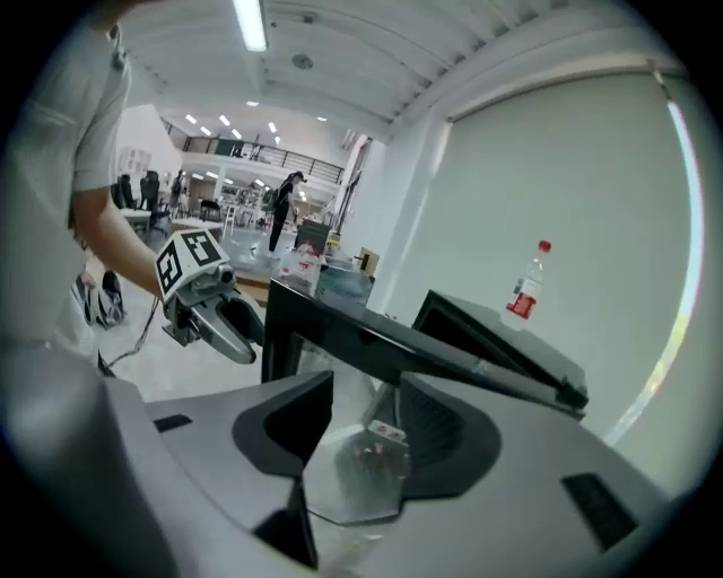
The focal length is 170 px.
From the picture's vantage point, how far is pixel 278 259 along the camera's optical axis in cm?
296.3

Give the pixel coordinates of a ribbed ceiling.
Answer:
(339, 67)

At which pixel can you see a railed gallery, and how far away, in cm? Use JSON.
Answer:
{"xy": [266, 158], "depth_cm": 466.8}

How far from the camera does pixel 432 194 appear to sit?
134.8 centimetres

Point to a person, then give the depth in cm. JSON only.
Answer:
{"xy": [278, 210], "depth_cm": 278.8}

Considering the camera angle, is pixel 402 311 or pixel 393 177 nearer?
pixel 402 311

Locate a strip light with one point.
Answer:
(250, 24)

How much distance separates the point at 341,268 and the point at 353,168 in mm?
5629

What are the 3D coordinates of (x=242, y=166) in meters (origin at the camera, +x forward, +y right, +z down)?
(4.440, -4.379, -4.374)

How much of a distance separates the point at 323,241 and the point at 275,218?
3.575ft

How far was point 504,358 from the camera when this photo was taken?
0.225 m

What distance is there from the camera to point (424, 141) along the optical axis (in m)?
1.227

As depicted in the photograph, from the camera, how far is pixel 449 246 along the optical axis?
3.666 feet

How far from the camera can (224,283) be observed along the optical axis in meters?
0.203

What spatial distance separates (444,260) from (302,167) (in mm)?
6605

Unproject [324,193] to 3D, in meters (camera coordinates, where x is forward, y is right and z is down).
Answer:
(5.828, -1.572, -3.645)

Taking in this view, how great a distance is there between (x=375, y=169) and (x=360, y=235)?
111.8cm

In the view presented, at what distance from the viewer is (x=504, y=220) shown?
29.76 inches

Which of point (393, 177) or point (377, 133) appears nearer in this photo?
point (393, 177)

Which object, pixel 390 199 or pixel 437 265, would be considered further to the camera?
pixel 390 199

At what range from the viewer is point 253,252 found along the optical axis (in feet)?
9.450
